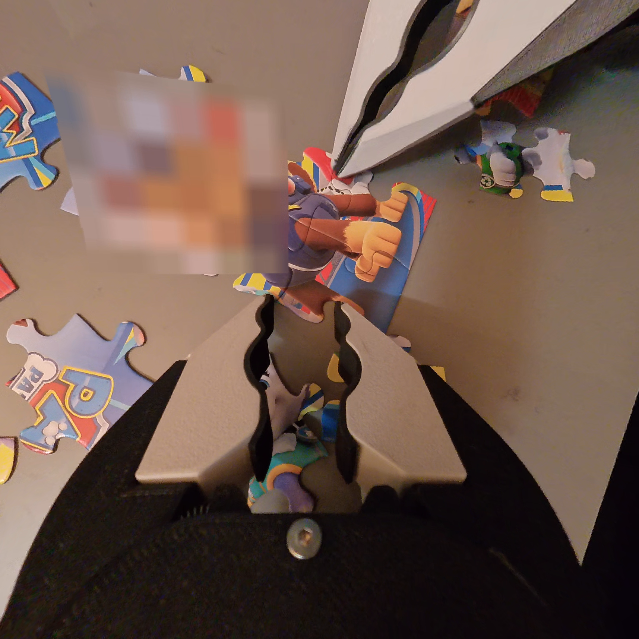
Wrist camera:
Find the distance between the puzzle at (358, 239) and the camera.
~16.5 centimetres
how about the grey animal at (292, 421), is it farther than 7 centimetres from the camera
Yes
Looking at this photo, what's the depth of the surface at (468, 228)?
~17.4 centimetres
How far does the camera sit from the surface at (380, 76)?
~12.9 centimetres
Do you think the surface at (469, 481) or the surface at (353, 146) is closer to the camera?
The surface at (469, 481)
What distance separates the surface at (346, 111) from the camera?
~14.2 centimetres
